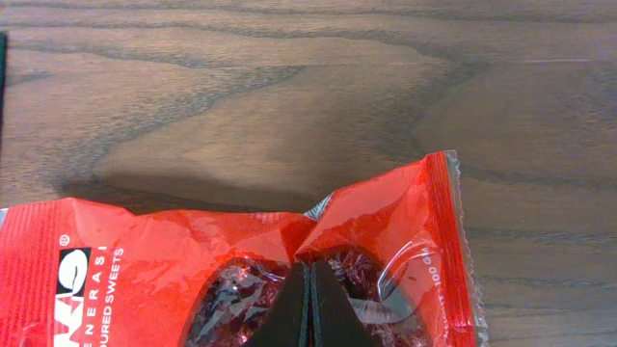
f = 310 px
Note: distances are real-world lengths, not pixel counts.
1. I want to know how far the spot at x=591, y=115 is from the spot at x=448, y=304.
~96 millimetres.
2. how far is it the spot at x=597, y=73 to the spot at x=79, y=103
~212 millimetres.
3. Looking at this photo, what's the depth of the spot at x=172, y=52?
~132 millimetres.
